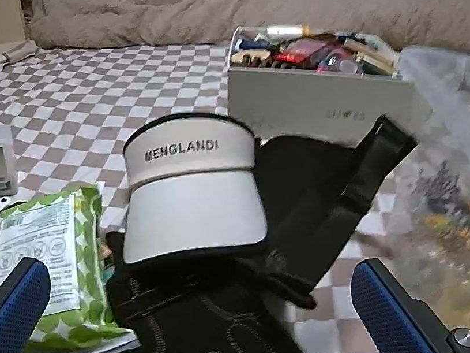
> To centre the green wipes pack in a zoomed-in view, which direction should the image itself be dragged, left or right?
Right.
> To get the white visor sliding away from the green wipes pack, which side of it do I hit, left or right, camera view?
Left.
> Reading the picture as a north-up map, is the white visor further north than the green wipes pack?
Yes.
